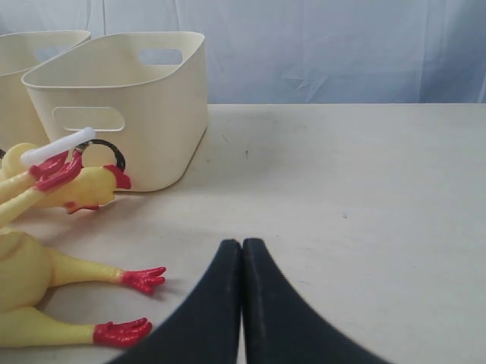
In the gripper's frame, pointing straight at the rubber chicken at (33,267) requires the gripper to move down.
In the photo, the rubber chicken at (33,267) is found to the left of the gripper.
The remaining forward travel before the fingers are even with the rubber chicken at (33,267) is 16.1 cm.
